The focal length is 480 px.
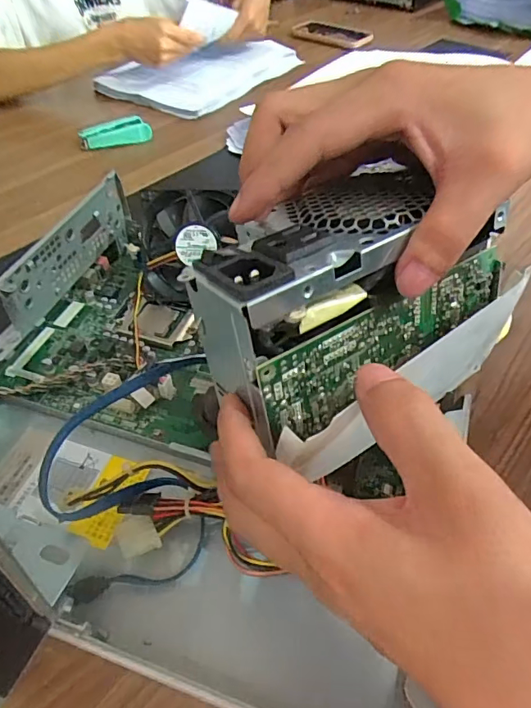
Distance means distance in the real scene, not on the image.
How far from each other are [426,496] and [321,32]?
40.05 inches

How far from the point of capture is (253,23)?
0.778 metres

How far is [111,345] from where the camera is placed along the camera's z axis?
0.386 metres

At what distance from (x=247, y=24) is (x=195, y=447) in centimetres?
73.8

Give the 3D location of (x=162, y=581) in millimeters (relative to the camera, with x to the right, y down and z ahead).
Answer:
(-59, 130, 277)

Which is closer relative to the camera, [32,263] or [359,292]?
[359,292]

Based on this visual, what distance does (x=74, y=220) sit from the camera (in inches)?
15.40

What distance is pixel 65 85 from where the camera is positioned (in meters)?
0.701

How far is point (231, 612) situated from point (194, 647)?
0.082ft

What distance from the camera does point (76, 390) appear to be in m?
0.361

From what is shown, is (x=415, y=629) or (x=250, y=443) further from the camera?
(x=250, y=443)

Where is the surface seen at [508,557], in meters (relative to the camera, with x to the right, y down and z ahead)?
(0.065, 0.054, 0.129)

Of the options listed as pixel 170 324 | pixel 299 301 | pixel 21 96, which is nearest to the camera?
pixel 299 301

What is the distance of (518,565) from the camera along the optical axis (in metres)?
0.128

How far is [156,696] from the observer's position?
24.3 centimetres

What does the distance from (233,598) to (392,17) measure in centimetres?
116.9

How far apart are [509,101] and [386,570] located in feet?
0.618

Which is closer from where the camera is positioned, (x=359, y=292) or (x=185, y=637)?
(x=359, y=292)

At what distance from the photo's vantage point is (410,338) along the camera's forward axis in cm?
23.5

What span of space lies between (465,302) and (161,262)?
248 millimetres

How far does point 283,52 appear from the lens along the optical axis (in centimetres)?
81.2

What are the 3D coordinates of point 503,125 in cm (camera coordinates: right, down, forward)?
(9.6, -9.2, 19.5)

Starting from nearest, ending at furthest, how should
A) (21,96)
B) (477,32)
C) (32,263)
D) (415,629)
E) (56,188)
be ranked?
(415,629), (32,263), (56,188), (21,96), (477,32)
